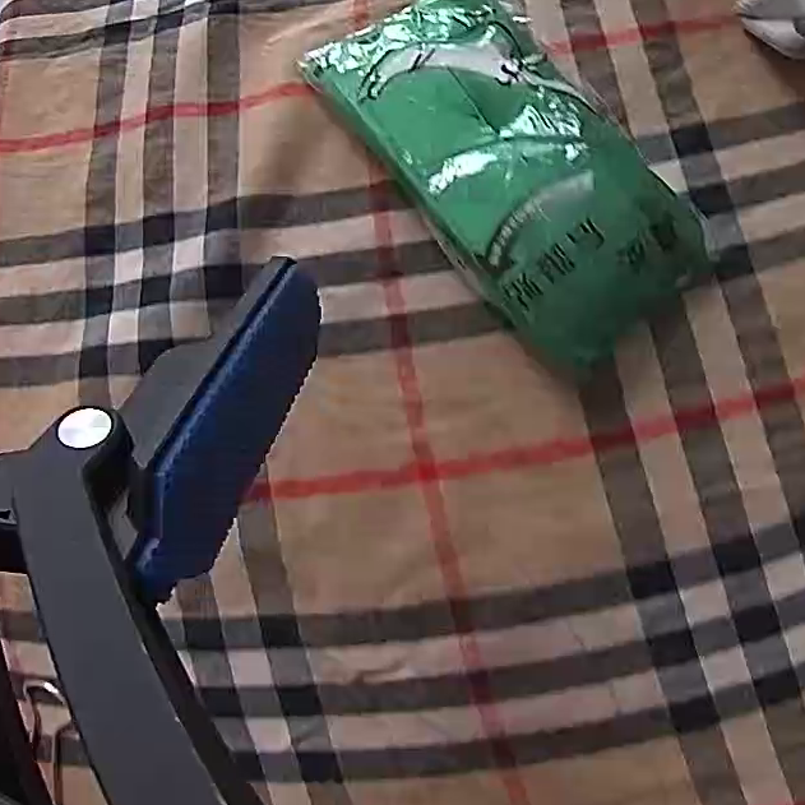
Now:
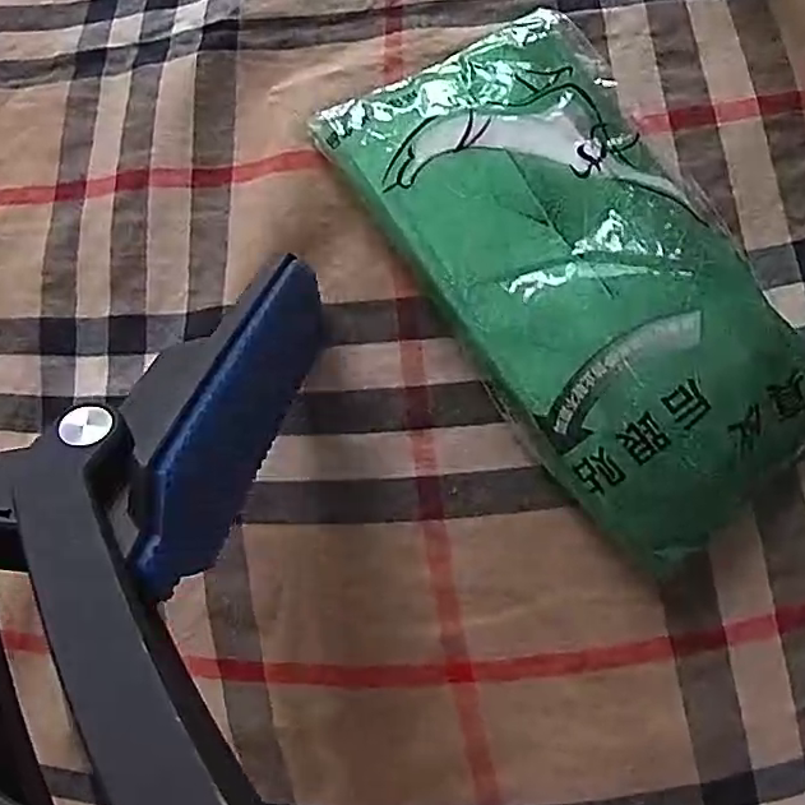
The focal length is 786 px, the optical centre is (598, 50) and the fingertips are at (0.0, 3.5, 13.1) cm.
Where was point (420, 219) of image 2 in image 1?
[386, 121]
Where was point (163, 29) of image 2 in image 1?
[177, 3]
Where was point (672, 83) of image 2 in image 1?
[573, 19]
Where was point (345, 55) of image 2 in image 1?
[323, 13]
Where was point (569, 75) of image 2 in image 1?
[493, 15]
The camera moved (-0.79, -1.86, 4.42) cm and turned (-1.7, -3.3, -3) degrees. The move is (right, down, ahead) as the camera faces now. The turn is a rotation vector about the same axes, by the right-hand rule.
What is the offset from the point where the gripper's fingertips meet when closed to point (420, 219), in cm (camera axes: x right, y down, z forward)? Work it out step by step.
Same point in image 1: (386, 121)
Lens distortion: small
Corrected for the turn = (386, 121) rotated by (1.7, 3.3, 3) degrees = (431, 87)
Parallax in y = 87 − 219 = -132 px
Pixels from centre = 87 − 50 = 37 px
Depth = (focal length × move down − pixels from centre × move ahead) / parallax = (786 × (-1.86) − 37 × 4.42) / (-132) = (-1461.96 − 163.54) / (-132) = -1625.5 / (-132) = 12.3 cm
Right of the camera = (x − centre x) × depth / focal length = (420 − 598) × 12.3 / 786 = -2.8 cm
Down from the camera = (y − centre y) × depth / focal length = (219 − 50) × 12.3 / 786 = 2.6 cm
From the fingertips = (right, down, depth) − fingertips = (-2.8, 2.6, 12.3) − (0.0, 3.5, 13.1) = (-2.8, -0.9, -0.8) cm
Between the fingers? maybe
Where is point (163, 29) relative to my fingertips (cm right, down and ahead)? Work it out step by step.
Same point in image 1: (177, 3)
Lens distortion: large, but it has little effect on this depth
Corrected for the turn = (177, 3) rotated by (1.7, 3.3, 3) degrees = (236, -39)
Parallax in x = 236 − 163 = 73 px
Pixels from centre = 236 − 598 = -362 px
Depth = (focal length × move right − pixels from centre × move ahead) / parallax = (786 × (-0.79) − (-362) × 4.42) / 73 = (-620.94 − (-1600.04)) / 73 = 979.1 / 73 = 13.4 cm
Right of the camera ≈ -8.3 cm
Down from the camera ≈ -0.4 cm
From the fingertips = (right, down, depth) − fingertips = (-8.3, -0.4, 13.4) − (0.0, 3.5, 13.1) = (-8.3, -3.9, 0.3) cm
Between the fingers? no
